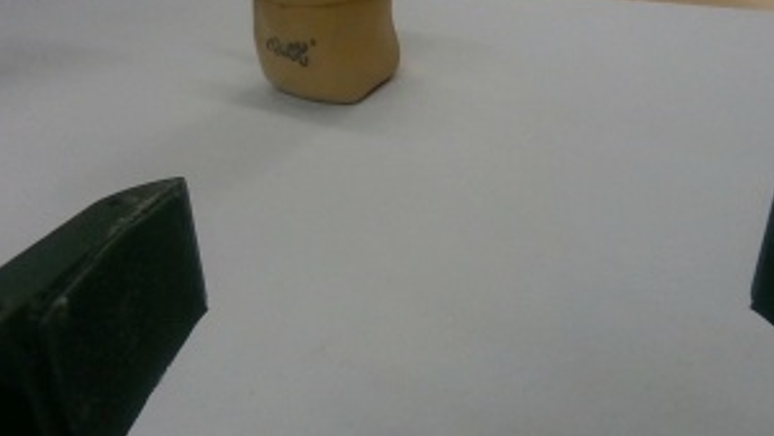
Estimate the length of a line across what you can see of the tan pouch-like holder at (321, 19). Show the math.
Physical size ~ 7.7 cm
Edges: (256, 26), (391, 13)
Size in pixels = sqrt((391 - 256)**2 + (26 - 13)**2) = 136 px
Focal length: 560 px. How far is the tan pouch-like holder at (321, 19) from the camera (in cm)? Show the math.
Distance = focal length * physical size / size in pixels = 560 * 7.7 / 136 = 31.7 cm
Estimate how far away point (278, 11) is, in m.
0.299
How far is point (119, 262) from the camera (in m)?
0.069
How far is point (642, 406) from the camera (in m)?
0.159
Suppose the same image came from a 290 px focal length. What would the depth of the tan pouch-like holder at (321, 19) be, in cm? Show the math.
Distance = focal length * physical size / size in pixels = 290 * 7.7 / 136 = 16.4 cm
